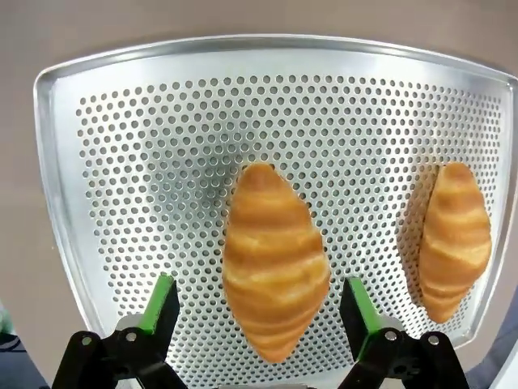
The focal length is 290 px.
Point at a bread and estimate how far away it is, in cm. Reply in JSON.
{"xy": [276, 265], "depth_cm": 15.8}
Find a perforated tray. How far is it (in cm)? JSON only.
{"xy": [150, 130], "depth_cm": 17.0}
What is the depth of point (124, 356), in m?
0.079
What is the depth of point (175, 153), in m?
0.176
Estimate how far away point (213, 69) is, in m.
0.165
